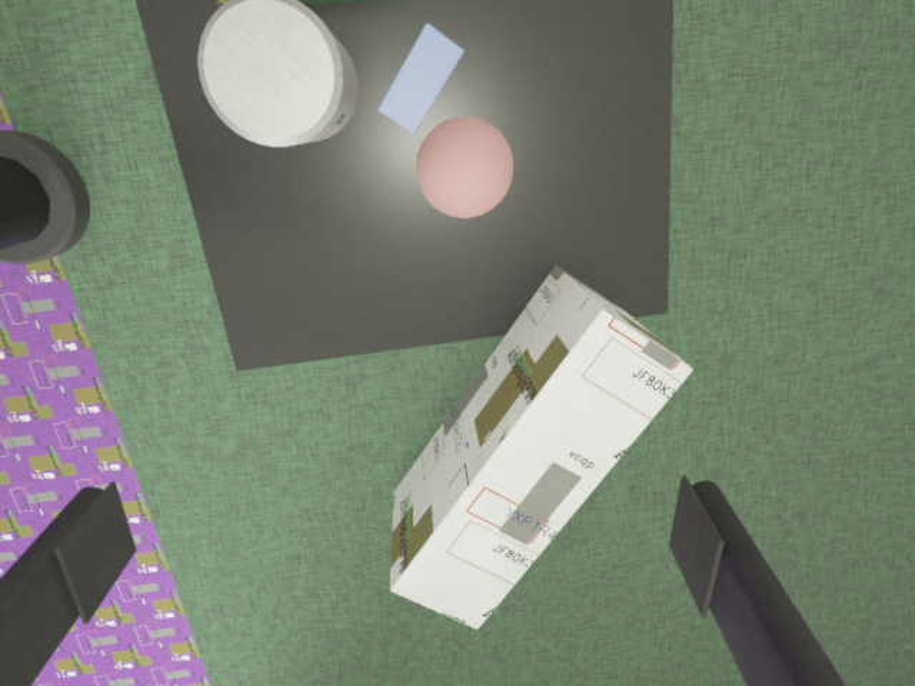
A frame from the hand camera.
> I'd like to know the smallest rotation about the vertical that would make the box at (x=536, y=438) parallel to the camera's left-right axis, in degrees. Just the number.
57
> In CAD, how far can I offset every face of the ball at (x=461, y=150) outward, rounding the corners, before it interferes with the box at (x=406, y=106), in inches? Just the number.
0.3
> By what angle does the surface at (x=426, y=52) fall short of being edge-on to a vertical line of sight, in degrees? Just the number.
90
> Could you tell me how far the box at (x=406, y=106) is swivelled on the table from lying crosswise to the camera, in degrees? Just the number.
57
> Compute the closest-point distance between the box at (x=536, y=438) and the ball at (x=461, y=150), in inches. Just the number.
2.9
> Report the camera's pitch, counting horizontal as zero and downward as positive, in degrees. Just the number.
69
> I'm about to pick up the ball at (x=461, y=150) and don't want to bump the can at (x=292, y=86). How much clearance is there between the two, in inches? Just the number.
2.0
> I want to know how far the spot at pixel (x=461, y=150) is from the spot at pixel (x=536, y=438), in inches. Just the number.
7.5
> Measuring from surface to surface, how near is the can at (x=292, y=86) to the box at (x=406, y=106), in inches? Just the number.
0.6
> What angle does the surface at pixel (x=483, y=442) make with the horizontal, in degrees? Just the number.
90
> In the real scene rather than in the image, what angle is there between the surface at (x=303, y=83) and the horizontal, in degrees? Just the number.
0
